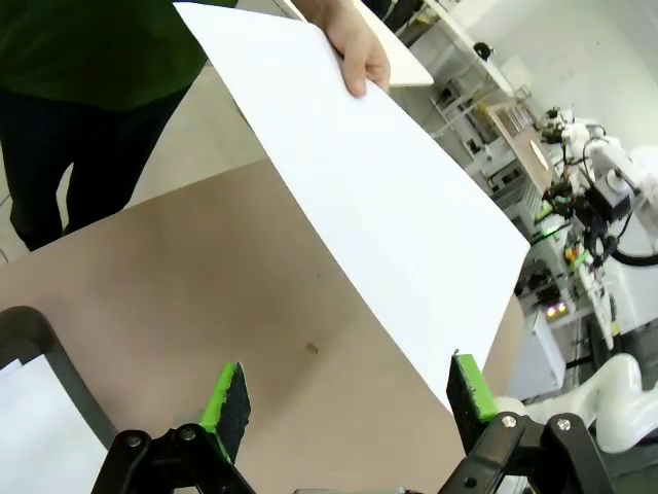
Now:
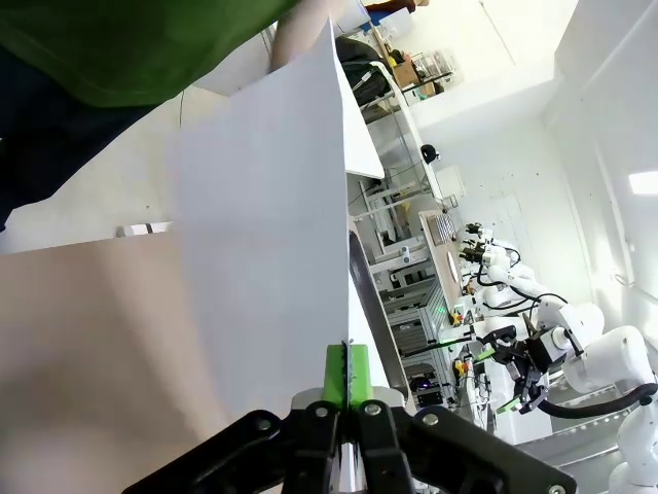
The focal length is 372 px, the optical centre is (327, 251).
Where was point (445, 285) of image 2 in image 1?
[533, 173]
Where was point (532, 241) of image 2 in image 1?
[613, 112]
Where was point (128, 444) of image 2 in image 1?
[213, 345]
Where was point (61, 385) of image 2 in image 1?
[150, 309]
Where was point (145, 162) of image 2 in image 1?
[213, 145]
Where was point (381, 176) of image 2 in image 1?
[430, 82]
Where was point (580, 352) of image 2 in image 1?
[637, 191]
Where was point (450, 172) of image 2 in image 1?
[514, 63]
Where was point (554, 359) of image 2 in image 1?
[615, 205]
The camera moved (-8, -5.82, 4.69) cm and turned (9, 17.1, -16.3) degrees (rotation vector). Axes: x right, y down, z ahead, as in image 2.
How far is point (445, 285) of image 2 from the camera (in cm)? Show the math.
In image 1: (533, 173)
Lens distortion: too large to triangulate
Depth ≈ 204.6 cm
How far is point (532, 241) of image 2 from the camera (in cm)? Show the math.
In image 1: (613, 112)
Lens distortion: too large to triangulate
Depth ≈ 445.7 cm
